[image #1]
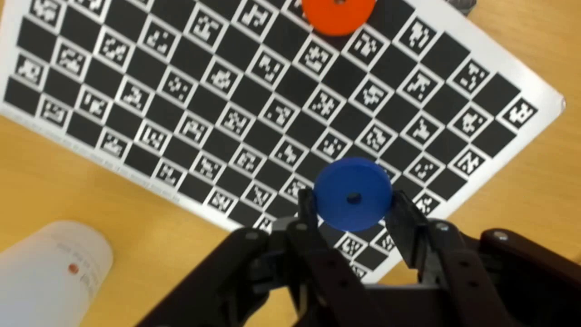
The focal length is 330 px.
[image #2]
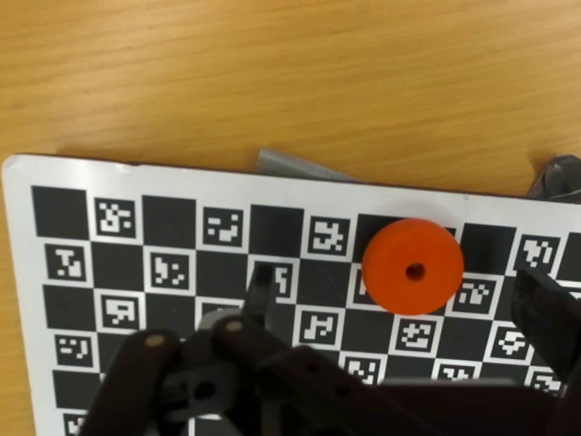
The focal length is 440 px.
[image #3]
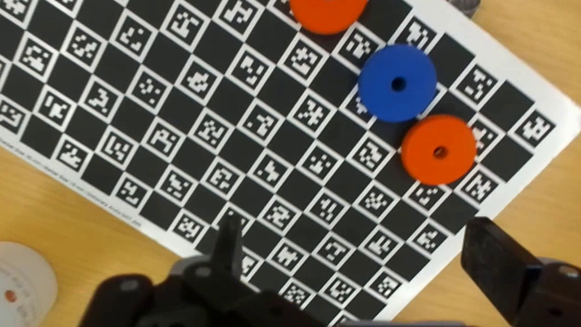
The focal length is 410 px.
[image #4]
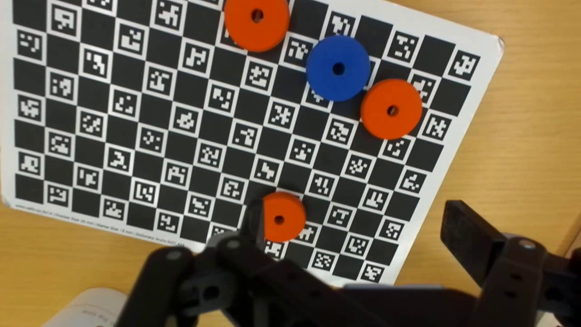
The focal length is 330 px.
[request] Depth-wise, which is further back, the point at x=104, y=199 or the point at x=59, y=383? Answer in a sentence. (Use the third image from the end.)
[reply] It's the point at x=59, y=383.
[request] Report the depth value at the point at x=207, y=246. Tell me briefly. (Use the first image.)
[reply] Around 26.2 cm.
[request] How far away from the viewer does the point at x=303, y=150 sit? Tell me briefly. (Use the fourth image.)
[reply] 22.4 cm from the camera.
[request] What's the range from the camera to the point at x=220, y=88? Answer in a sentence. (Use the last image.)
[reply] The camera is 21.1 cm from the point at x=220, y=88.
